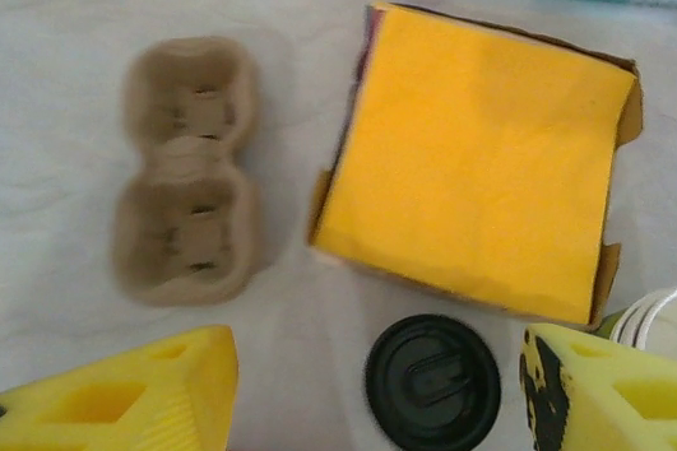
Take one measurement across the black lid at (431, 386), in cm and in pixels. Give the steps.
Physical size ~ 8.9 cm
Edges: (365, 386), (500, 386)
Size in pixels = 500 - 365 = 135 px
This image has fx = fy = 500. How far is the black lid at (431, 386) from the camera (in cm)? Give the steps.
Depth = focal length * physical size / size in pixels = 500 * 8.9 / 135 = 33.0 cm
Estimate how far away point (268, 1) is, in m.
0.492
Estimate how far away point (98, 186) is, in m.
0.441
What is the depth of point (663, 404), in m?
0.070
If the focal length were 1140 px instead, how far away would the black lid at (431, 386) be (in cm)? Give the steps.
Depth = focal length * physical size / size in pixels = 1140 * 8.9 / 135 = 75.2 cm
